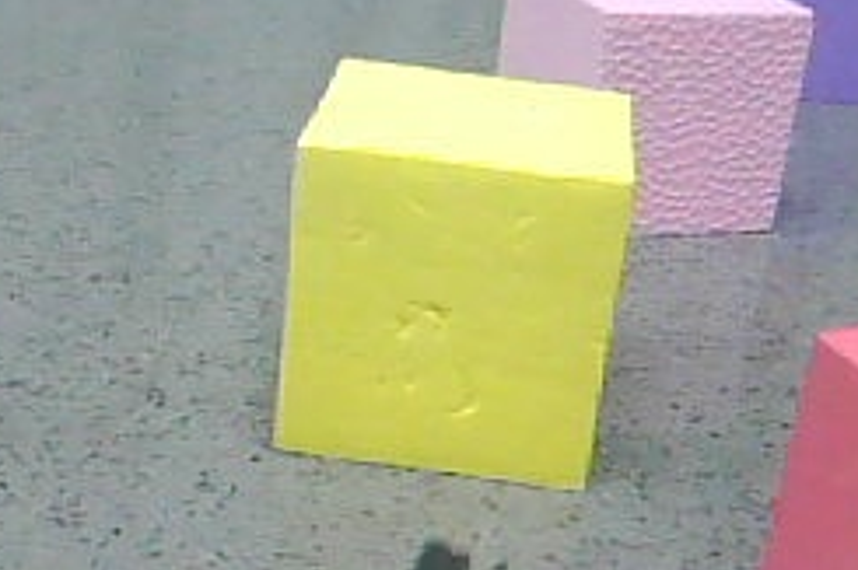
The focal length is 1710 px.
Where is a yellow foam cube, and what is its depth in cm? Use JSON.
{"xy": [460, 201], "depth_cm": 30.2}
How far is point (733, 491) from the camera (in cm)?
33.0
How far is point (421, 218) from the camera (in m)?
0.304
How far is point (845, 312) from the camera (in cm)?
42.1
